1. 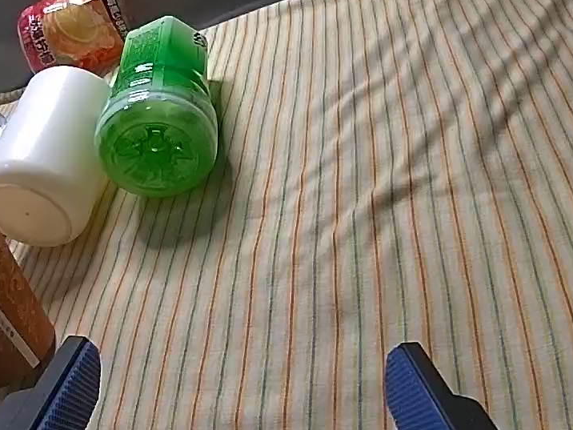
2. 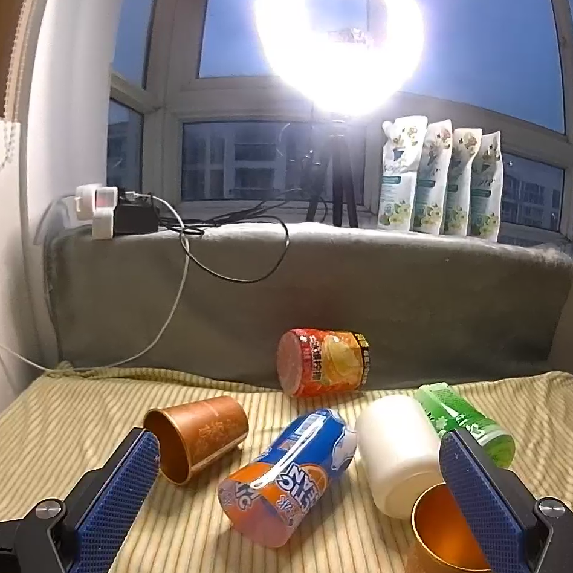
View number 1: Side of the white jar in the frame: left.
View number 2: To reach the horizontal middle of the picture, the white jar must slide left.
